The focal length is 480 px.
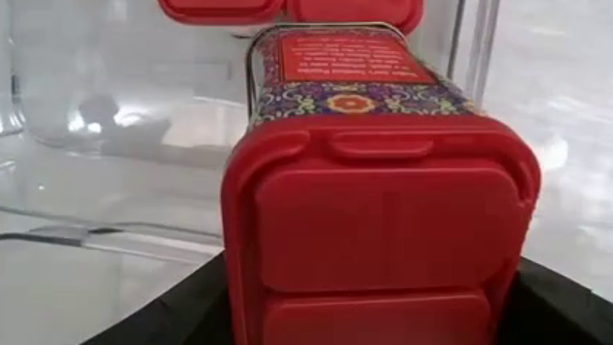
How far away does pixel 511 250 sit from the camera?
0.072 m

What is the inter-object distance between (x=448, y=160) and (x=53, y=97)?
0.905ft

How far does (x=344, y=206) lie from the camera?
0.067m

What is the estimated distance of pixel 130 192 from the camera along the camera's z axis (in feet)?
0.940

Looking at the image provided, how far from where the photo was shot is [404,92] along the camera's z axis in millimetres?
80

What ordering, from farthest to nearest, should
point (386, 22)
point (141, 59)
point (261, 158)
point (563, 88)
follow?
point (141, 59)
point (563, 88)
point (386, 22)
point (261, 158)

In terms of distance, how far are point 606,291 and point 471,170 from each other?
254 millimetres

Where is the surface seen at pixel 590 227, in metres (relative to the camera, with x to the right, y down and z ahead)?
(0.156, 0.030, 0.256)

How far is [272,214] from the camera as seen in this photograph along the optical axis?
6.7 centimetres

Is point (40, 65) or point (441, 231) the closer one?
point (441, 231)

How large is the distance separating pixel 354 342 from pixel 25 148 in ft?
0.922

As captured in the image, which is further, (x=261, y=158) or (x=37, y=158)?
(x=37, y=158)

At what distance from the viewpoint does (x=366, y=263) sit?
0.071 meters

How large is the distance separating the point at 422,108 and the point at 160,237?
246mm

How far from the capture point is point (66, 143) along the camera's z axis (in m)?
0.286

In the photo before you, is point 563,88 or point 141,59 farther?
point 141,59

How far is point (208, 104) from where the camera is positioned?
26.9 centimetres

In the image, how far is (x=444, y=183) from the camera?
0.066m

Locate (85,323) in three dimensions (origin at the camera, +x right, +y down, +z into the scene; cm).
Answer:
(-14.3, 9.8, 30.9)

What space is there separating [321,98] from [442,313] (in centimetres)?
4.0

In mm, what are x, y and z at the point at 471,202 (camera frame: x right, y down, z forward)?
(24, 4, 68)

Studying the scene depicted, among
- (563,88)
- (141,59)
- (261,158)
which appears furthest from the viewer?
(141,59)

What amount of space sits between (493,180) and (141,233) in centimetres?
26.0
